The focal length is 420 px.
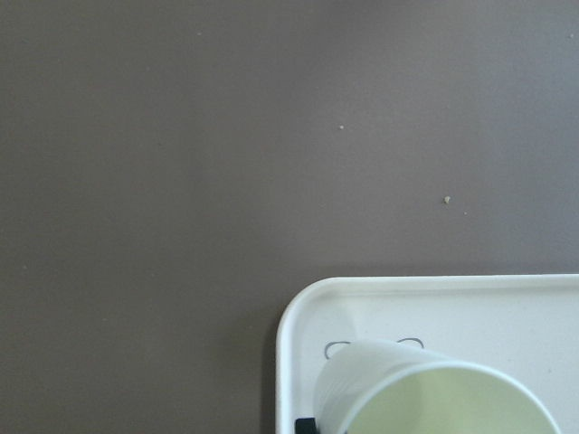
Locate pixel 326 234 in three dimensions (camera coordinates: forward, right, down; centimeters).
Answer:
(25.1, 2.2, 0.9)

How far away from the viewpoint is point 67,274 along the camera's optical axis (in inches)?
8.66

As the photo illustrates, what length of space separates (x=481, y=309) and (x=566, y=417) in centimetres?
8.5

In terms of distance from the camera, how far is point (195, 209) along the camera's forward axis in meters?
0.24

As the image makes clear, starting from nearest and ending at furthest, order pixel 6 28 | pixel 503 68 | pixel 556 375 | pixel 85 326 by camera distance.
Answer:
pixel 85 326
pixel 6 28
pixel 556 375
pixel 503 68

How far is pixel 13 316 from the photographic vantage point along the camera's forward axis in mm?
211

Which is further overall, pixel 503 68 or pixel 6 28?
pixel 503 68

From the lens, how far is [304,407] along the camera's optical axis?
0.744 ft

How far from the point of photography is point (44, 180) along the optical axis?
22.6 cm

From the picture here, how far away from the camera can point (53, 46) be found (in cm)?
24.1

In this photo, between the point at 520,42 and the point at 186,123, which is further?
the point at 520,42

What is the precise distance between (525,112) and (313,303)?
0.20m

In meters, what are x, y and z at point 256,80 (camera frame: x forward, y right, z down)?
(0.261, -0.021, -0.087)

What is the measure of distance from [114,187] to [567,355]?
29.5 centimetres

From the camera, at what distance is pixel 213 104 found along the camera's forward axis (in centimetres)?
25.3

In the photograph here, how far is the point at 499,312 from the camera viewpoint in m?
0.26

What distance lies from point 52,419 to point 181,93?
187 mm

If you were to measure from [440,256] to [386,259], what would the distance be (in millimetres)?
36

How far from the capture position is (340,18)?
28.1 cm

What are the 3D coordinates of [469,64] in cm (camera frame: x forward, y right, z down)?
(29.4, 12.5, -10.9)

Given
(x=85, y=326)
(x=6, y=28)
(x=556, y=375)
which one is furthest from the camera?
(x=556, y=375)

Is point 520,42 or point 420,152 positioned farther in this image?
point 520,42

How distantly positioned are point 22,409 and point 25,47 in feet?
0.64
